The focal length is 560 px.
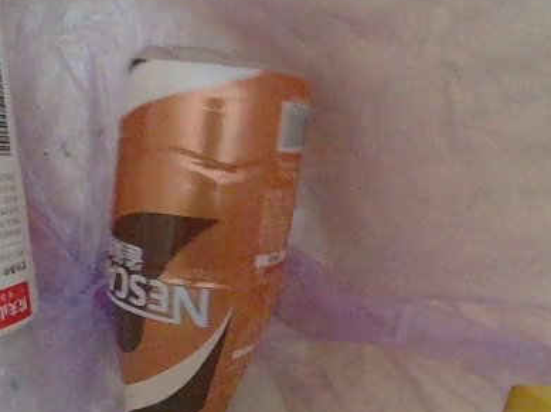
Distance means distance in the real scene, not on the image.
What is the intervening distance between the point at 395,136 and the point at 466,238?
0.056 m

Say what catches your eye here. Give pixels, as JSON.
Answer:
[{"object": "brown coffee-labelled bottle", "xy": [197, 290]}]

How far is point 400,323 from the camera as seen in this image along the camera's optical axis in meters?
0.246

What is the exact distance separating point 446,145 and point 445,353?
0.300 ft

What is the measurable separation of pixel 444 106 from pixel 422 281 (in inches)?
2.97

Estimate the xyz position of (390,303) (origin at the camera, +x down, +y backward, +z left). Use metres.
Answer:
(0.042, -0.244, -0.049)

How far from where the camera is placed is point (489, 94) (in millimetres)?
253

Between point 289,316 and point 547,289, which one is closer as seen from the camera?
point 289,316

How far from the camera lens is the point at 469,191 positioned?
0.253 m

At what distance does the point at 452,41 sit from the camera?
247mm

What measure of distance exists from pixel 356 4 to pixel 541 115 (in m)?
0.099

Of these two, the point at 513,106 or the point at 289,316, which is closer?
the point at 289,316

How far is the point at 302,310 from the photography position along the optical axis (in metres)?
0.232

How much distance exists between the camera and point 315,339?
9.23 inches

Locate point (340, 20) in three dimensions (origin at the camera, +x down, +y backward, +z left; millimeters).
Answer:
(-76, -232, -26)

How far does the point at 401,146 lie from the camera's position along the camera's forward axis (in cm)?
24.2

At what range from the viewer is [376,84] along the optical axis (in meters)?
0.237
